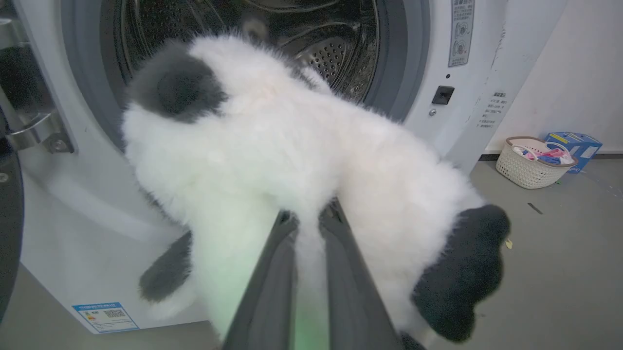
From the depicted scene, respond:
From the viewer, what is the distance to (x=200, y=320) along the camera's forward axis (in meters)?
0.449

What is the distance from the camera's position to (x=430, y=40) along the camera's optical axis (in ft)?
0.857

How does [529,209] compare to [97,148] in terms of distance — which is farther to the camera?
[529,209]

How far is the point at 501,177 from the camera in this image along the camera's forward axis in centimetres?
122.0

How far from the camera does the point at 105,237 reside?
29.4cm

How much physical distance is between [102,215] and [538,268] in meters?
1.117

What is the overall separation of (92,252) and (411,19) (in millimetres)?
471

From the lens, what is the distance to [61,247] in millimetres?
287

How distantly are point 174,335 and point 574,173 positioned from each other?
2.041 m

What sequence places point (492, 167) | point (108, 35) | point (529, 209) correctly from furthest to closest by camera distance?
point (492, 167) > point (529, 209) > point (108, 35)

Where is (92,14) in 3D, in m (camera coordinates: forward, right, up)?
(0.185, -0.180, 0.139)

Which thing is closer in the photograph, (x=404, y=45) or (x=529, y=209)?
(x=404, y=45)

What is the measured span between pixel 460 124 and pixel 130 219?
449 millimetres

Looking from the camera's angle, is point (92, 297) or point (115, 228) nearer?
point (115, 228)

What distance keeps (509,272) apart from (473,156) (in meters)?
0.609

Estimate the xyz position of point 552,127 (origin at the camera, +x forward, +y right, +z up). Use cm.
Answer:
(129.7, 135.3, 32.5)

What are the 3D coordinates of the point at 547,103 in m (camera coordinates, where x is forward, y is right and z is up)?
(1.197, 1.225, 0.422)

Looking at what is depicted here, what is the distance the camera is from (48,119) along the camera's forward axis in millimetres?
211

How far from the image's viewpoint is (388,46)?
283 mm

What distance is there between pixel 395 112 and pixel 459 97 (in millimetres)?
89

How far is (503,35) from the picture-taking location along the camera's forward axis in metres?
0.255

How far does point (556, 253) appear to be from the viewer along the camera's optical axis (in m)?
0.817

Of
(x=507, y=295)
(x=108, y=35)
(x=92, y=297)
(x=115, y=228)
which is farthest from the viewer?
(x=507, y=295)
